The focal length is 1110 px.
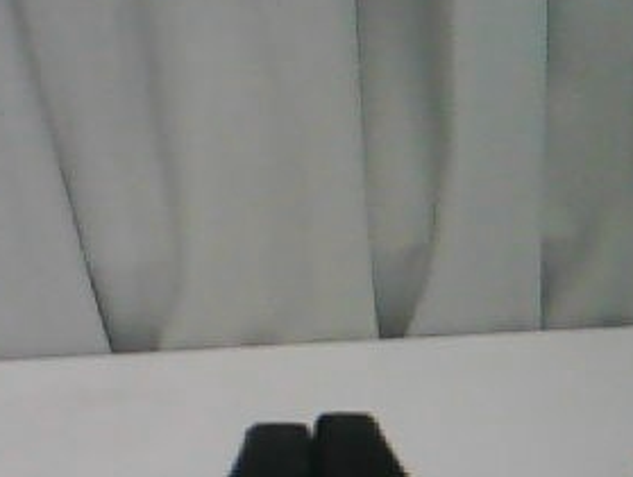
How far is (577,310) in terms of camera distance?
2.336 ft

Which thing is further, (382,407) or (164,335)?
(164,335)

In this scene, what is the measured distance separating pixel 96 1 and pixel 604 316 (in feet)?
1.208

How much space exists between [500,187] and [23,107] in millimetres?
281

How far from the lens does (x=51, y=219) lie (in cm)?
66.6

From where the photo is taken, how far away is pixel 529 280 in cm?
69.0

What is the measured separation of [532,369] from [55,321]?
0.977 ft

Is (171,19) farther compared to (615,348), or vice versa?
(615,348)

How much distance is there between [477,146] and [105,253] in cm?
23.7

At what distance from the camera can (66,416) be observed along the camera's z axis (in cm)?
66.3

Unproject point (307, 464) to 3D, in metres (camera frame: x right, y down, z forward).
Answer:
(-0.001, 0.024, 0.116)

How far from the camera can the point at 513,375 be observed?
679mm

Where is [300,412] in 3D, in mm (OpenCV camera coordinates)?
(-9, 101, 644)

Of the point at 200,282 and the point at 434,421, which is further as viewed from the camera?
the point at 200,282

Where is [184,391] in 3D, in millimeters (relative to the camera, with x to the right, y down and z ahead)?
(-80, 93, 677)

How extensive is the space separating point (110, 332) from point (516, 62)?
304 millimetres

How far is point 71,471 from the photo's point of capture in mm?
603

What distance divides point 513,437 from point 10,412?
0.299m

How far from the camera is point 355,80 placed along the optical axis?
25.05 inches

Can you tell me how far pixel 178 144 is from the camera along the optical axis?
0.658 m

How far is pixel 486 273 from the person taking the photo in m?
0.688
